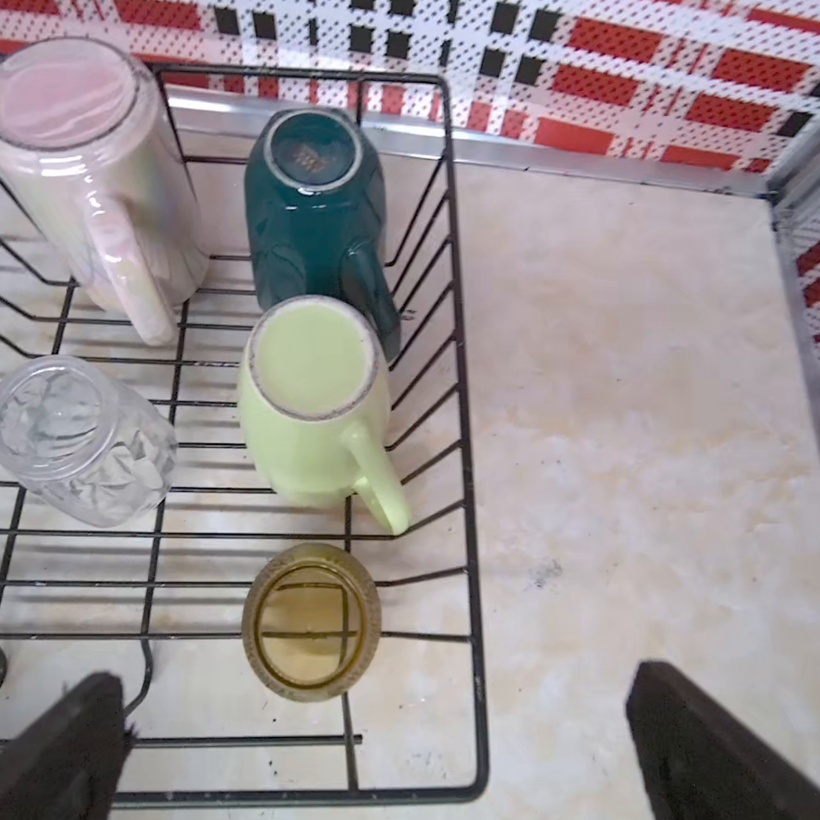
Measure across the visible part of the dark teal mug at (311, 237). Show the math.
Real span ~ 7.0 cm
Edges: (250, 244), (382, 229)
Span in the image = sqrt((382 - 250)**2 + (244 - 229)**2) = 133 px
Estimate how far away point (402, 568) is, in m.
0.327
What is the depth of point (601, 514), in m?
0.347
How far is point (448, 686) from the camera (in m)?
0.308
